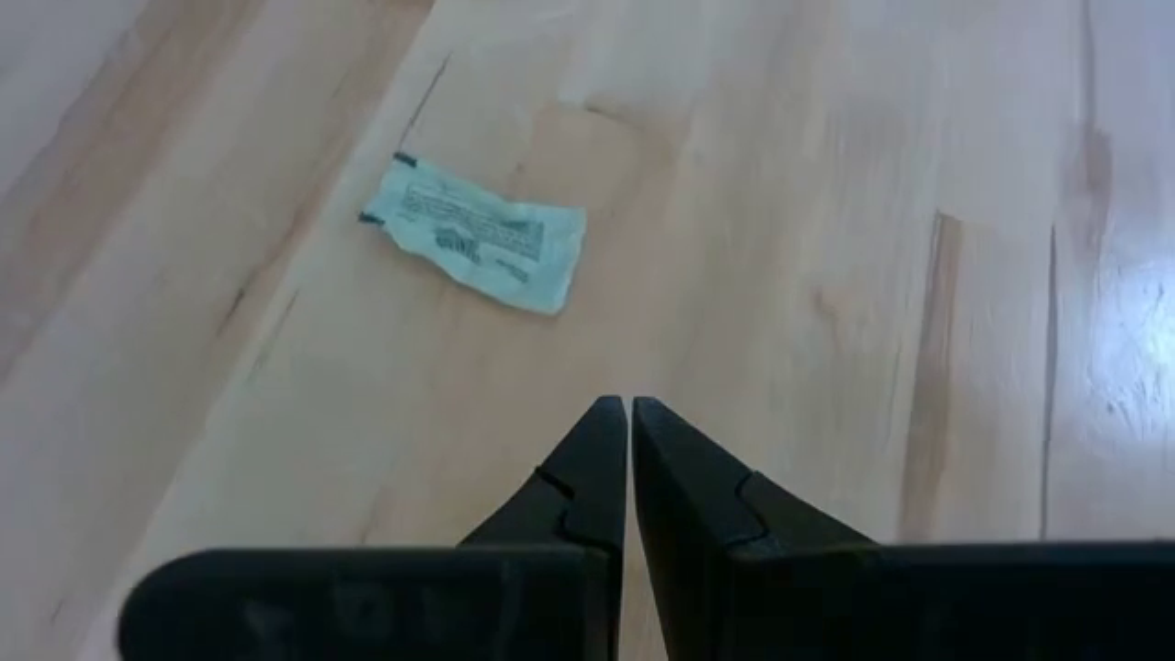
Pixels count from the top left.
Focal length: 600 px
Q: The small pale green paper sachet at x=503, y=245 — how long is it?
A) 0.087 metres B) 0.057 metres
A: B)
Q: Please report the distance between the lens and the small pale green paper sachet at x=503, y=245.
A) 0.163 metres B) 0.341 metres C) 0.078 metres D) 0.712 metres
A: A)
